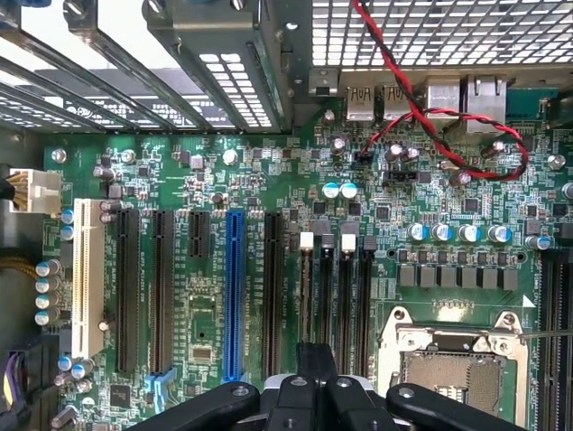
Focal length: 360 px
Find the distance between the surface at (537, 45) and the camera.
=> 0.133 meters
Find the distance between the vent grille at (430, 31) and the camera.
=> 0.124 meters
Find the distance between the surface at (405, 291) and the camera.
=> 0.190 meters
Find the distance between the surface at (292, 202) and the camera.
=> 0.195 meters
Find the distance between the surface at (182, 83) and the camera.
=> 0.128 meters
